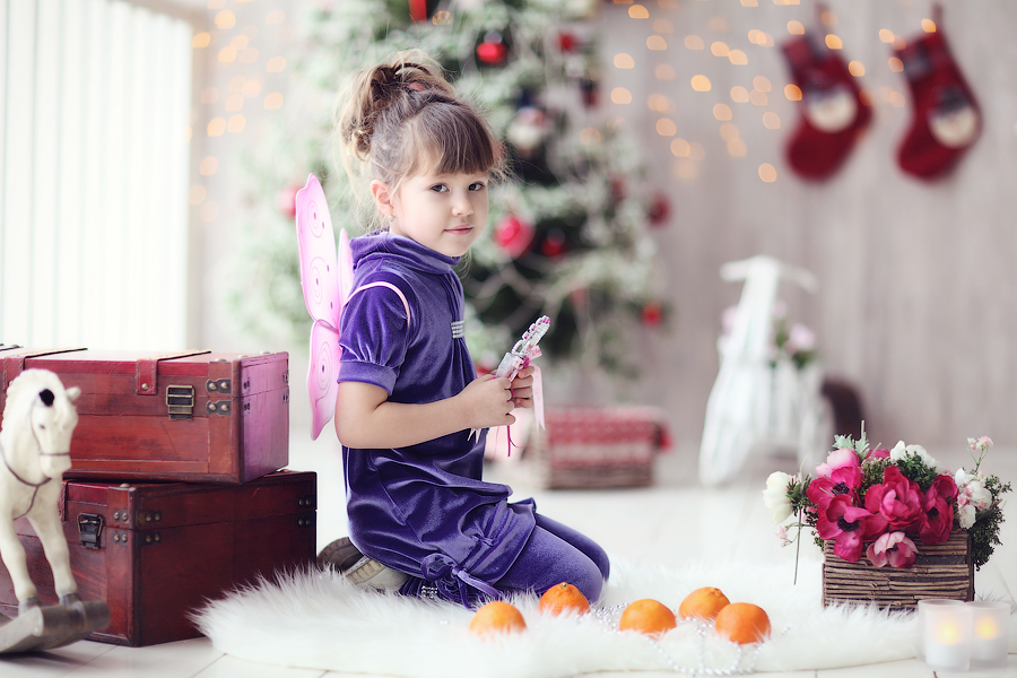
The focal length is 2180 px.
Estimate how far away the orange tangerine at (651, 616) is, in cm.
268.6
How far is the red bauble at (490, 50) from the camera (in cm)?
398.4
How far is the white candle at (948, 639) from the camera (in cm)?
261.1
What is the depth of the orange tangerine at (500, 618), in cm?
264.3
